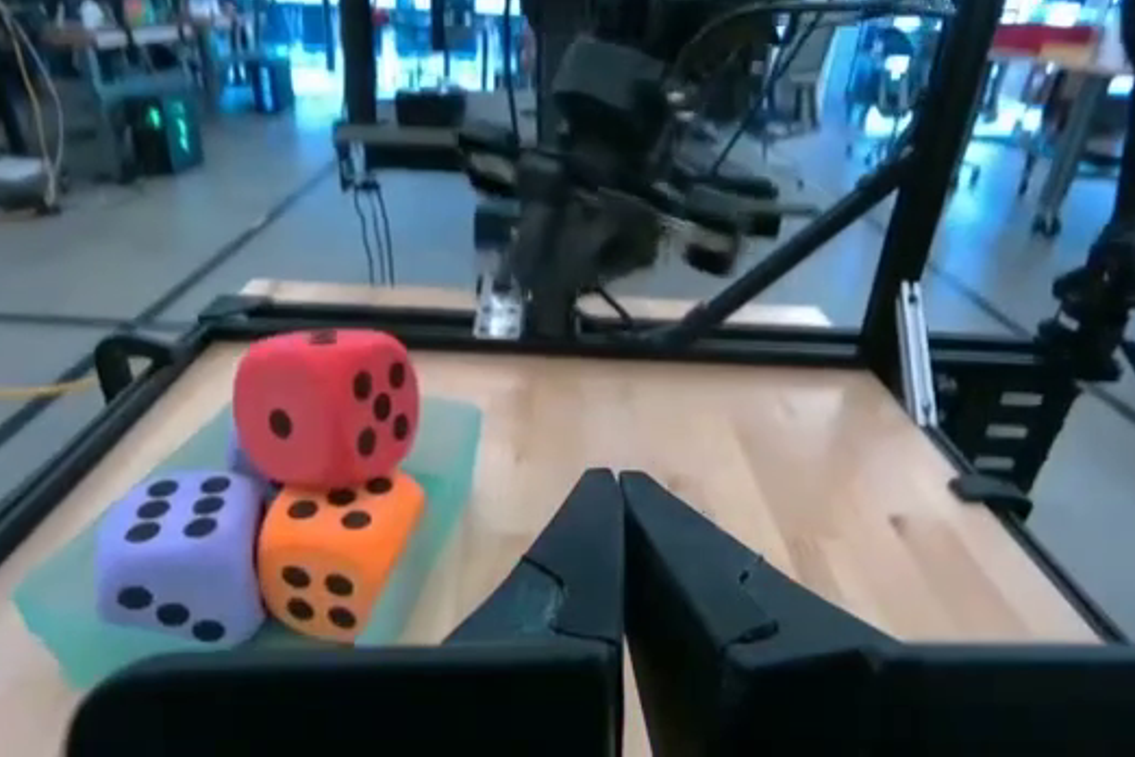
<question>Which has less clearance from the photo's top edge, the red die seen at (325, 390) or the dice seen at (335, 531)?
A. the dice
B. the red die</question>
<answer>B.</answer>
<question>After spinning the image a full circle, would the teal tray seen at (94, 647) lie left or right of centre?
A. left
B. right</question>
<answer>A.</answer>
